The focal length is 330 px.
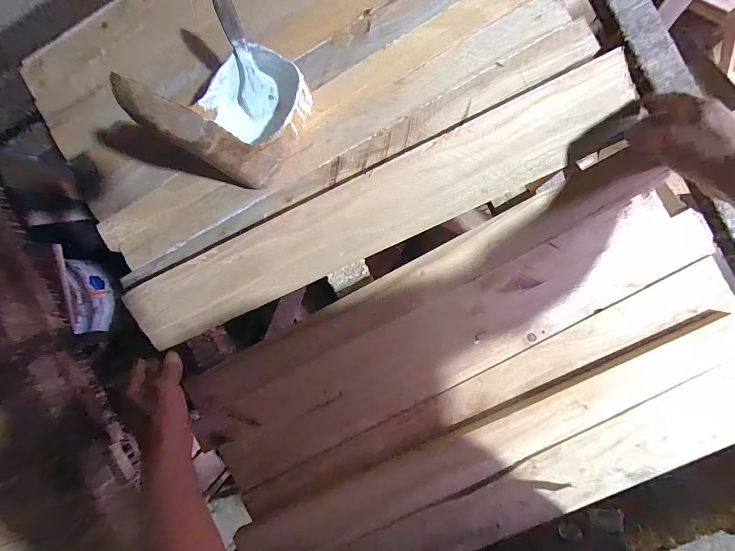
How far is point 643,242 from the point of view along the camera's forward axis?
0.43 m

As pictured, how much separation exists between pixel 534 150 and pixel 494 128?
0.06 m

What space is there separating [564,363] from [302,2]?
600 millimetres

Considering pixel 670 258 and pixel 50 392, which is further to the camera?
pixel 50 392

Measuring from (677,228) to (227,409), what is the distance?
657mm

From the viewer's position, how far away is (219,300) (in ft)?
1.58

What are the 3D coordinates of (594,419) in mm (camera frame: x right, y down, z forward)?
(292, 186, 430)

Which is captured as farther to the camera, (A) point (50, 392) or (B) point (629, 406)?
(A) point (50, 392)

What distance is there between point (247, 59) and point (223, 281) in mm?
283

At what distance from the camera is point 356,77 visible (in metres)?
0.45

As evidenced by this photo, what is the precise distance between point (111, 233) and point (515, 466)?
66.3cm

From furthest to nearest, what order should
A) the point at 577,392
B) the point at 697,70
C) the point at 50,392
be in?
the point at 697,70
the point at 50,392
the point at 577,392

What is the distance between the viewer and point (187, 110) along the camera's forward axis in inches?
11.31

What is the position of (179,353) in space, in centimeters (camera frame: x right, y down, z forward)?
(-27.0, 11.2, 47.9)

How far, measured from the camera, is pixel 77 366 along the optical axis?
23.60 inches

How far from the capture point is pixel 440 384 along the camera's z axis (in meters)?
0.46

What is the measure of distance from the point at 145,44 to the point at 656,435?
0.88 meters

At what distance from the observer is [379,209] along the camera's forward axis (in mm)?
445

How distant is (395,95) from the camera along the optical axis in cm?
45.0

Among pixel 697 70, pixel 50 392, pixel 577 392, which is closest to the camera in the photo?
pixel 577 392

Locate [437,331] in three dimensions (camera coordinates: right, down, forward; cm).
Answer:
(9.5, 7.5, 45.2)

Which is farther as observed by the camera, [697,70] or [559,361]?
[697,70]

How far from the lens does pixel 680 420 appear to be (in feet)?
1.42
